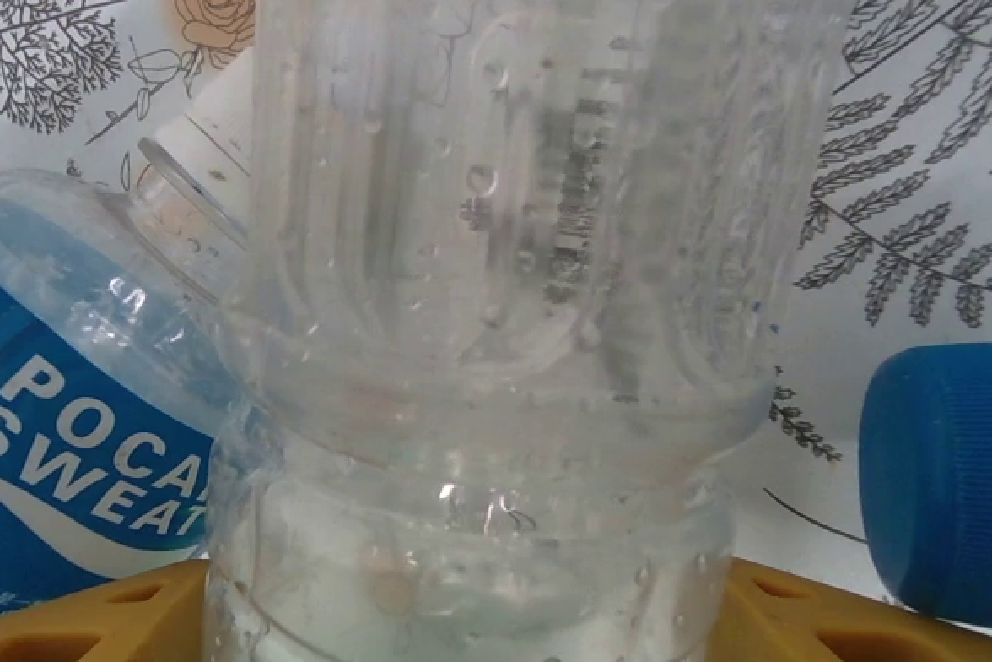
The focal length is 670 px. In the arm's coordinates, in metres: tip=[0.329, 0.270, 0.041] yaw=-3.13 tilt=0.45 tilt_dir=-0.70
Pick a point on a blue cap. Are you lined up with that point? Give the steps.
Blue cap: at (933, 482)
Going straight down, the gripper lands at: (458, 593)
Offset right in the image: about 0.052 m
Offset up in the image: about 0.025 m
Image right, in the arm's axes = (cos(yaw), sin(yaw)) = (cos(-3.13), sin(-3.13)) = (-1.000, -0.012)
Image up, in the arm's axes = (-sin(yaw), cos(yaw)) = (0.012, -1.000)
Move = offset right * image right + offset up * image up = 0.052 * (-1.000, -0.012) + 0.025 * (0.012, -1.000) = (-0.052, -0.026) m
Goal = tip + move = (0.329, 0.270) + (-0.052, -0.026) = (0.277, 0.244) m
Distance to move = sqrt((-0.052)^2 + (-0.026)^2) = 0.058 m
Lined up (within 0.02 m)? 0.058 >= 0.02, so no
